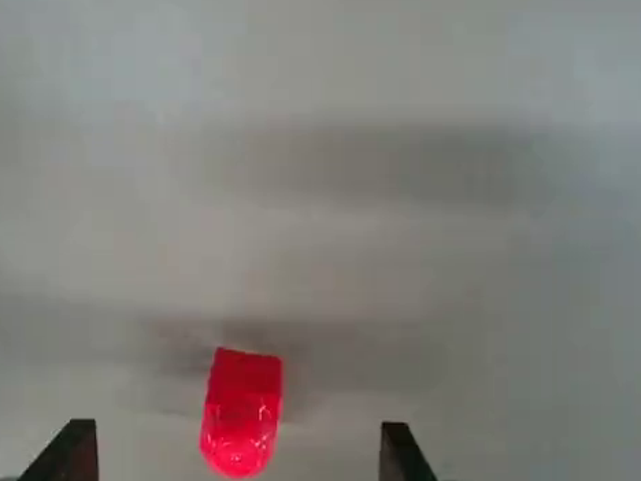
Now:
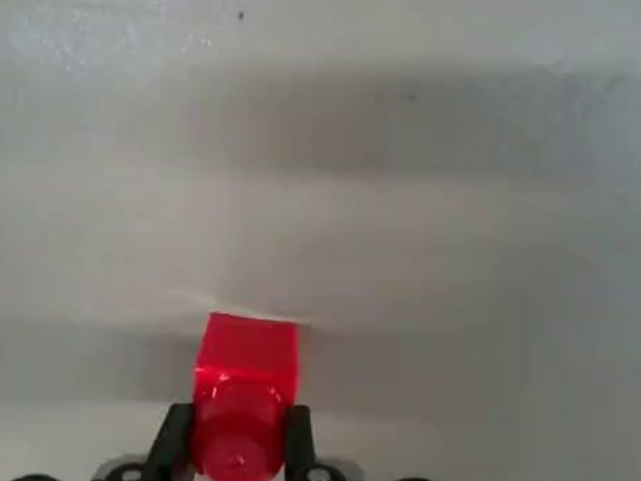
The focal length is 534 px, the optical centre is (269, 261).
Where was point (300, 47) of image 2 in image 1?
[288, 148]
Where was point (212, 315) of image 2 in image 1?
[218, 350]
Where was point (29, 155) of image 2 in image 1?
[81, 223]
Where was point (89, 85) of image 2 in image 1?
[130, 173]
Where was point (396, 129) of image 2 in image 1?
[360, 208]
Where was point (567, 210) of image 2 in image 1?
[492, 269]
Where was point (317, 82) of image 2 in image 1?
[300, 173]
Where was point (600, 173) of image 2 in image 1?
[515, 241]
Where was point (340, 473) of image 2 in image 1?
on the gripper
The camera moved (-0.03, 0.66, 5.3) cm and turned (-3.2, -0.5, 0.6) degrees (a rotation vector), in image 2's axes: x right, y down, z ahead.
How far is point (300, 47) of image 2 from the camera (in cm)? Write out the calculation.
Same point in image 1: (288, 148)
Lens distortion: small
Corrected for the turn = (288, 148) rotated by (3.2, 0.5, -0.6) degrees = (292, 116)
Shift in y = 116 − 47 = 69 px
Pixels from centre = 116 − 261 = -145 px
Depth = (focal length × move down − pixels from centre × move ahead) / shift = (534 × 0.66 − (-145) × 5.3) / 69 = (352.44 − (-768.5)) / 69 = 1120.94 / 69 = 16.2 cm
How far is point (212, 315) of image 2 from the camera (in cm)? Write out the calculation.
Same point in image 1: (218, 350)
Lens distortion: small
Corrected for the turn = (218, 350) rotated by (3.2, 0.5, -0.6) degrees = (224, 320)
Shift in x = 224 − 212 = 12 px
Pixels from centre = 224 − 269 = -45 px
Depth = (focal length × move right − pixels from centre × move ahead) / shift = (534 × (-0.03) − (-45) × 5.3) / 12 = (-16.02 − (-238.5)) / 12 = 222.48 / 12 = 18.5 cm
